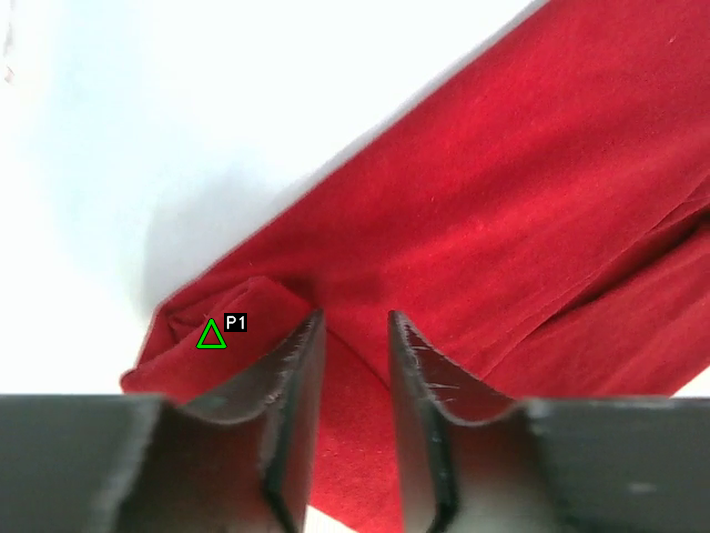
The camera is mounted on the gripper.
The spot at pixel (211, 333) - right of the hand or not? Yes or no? No.
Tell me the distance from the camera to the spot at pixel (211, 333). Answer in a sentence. The spot at pixel (211, 333) lies at roughly 13.1 cm from the camera.
